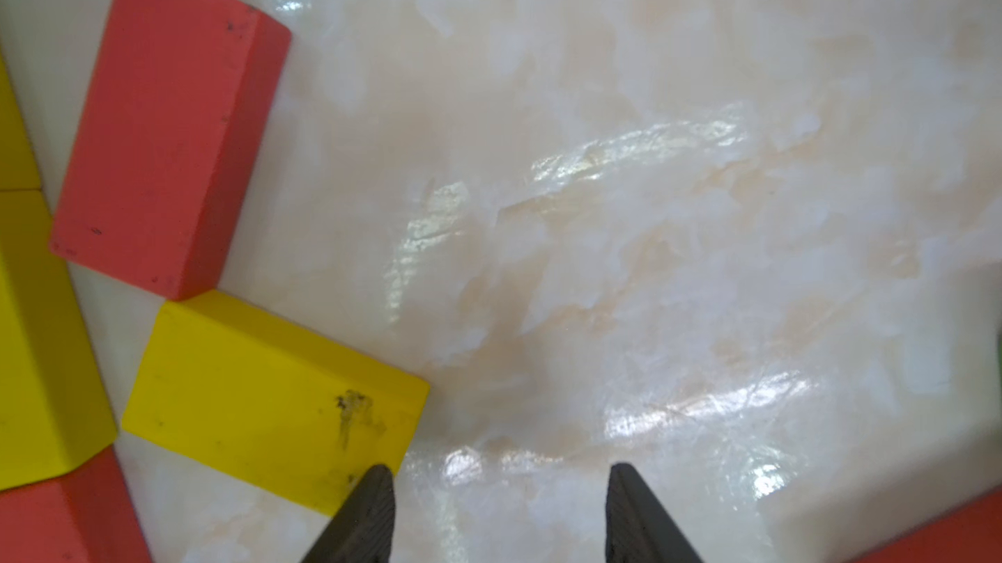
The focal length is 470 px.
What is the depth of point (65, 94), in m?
0.11
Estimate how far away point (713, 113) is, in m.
0.11
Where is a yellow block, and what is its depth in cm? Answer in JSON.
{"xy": [254, 396], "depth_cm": 10.4}
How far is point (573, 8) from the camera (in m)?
0.11
